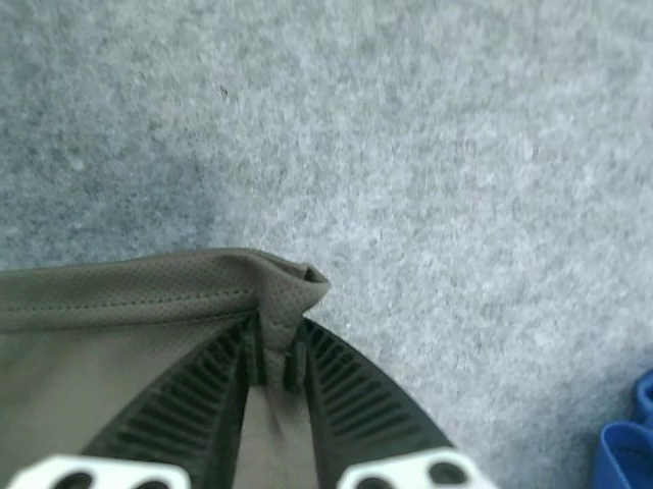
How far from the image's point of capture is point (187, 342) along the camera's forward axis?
0.15 m

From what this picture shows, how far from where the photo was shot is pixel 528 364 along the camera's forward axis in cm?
18.1

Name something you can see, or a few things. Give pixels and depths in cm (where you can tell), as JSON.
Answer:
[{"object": "olive cloth", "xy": [290, 281]}, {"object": "blue garment", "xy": [626, 438], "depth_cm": 17.3}]

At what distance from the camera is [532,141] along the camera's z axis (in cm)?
16.6

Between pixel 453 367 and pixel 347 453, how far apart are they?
0.11 meters

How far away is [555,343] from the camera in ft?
0.59

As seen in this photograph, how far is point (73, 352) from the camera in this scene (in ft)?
0.51

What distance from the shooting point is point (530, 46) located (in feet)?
0.53

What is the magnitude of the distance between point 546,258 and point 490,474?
0.298 ft

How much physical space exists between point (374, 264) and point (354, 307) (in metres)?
0.02

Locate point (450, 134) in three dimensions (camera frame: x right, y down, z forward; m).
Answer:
(0.047, -0.037, 0.165)

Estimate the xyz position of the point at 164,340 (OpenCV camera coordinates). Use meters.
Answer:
(-0.051, 0.034, 0.156)

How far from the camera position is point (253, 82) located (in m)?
0.16

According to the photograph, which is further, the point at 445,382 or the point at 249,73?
the point at 445,382

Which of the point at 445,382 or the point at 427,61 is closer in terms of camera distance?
the point at 427,61

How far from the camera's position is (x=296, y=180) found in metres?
0.17

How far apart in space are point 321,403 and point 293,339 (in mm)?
35
